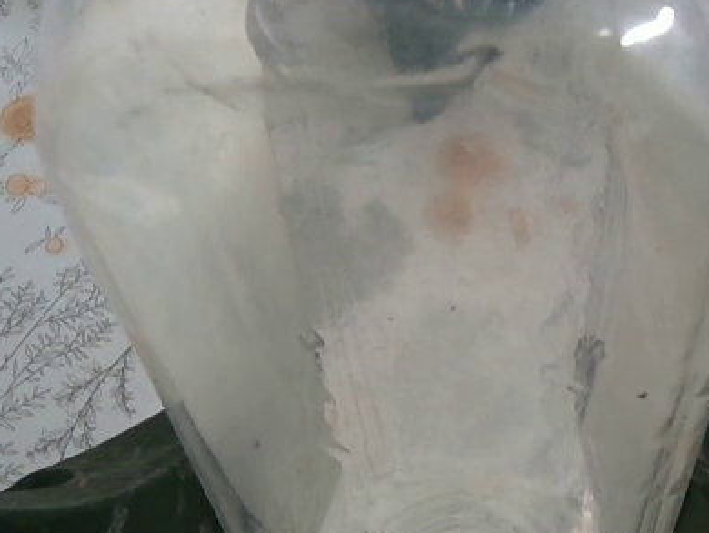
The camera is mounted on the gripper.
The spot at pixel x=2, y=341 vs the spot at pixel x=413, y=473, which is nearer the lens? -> the spot at pixel x=413, y=473
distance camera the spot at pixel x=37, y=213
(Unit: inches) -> 16 in
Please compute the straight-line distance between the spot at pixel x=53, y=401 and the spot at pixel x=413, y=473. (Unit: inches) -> 13 in
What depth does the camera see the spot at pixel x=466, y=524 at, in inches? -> 3 in
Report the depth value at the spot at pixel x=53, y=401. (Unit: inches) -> 14 in
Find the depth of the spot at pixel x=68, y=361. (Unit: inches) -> 15 in
